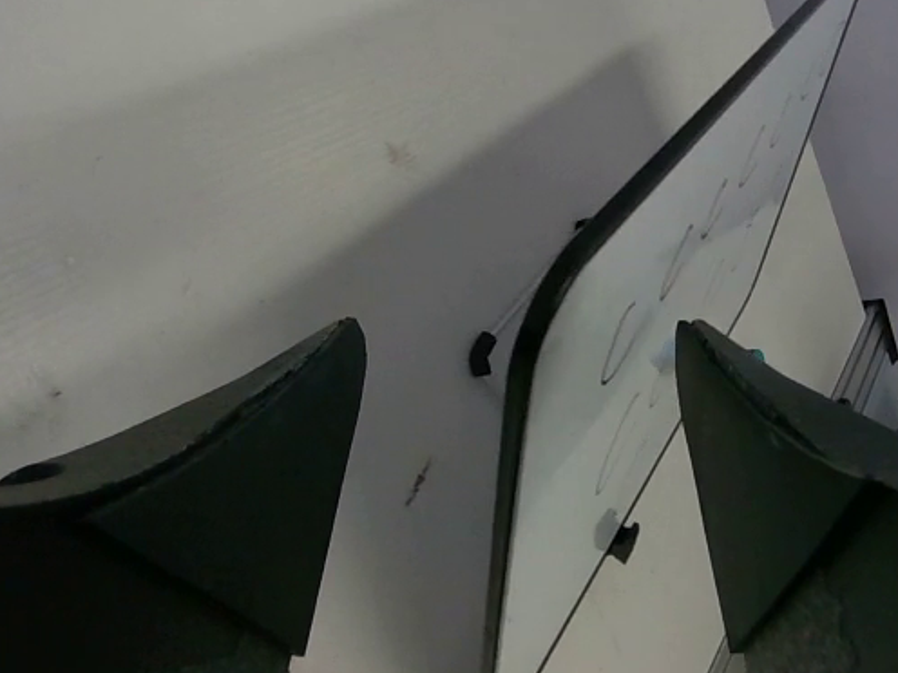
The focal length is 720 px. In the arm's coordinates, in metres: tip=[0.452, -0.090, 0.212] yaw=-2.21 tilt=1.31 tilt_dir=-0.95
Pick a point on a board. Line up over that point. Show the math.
Board: at (607, 319)
Going straight down, the gripper lands at: (163, 391)
Error right in the image ≈ 0.050 m
Error up in the image ≈ 0.015 m
Image right, in the arm's axes = (cos(yaw), sin(yaw)) = (cos(-2.21), sin(-2.21)) = (-0.597, -0.803)
Image up, in the arm's axes = (-sin(yaw), cos(yaw)) = (0.803, -0.597)
Move = error right · image right + error up · image up = 0.050 · (-0.597, -0.803) + 0.015 · (0.803, -0.597) = (-0.018, -0.049) m
New position = tip + move = (0.452, -0.090) + (-0.018, -0.049) = (0.434, -0.139) m
Length of the move = √((-0.018)² + (-0.049)²) = 0.052 m
Lined up before moving (within 0.02 m)? 0.052 ≥ 0.02, so no
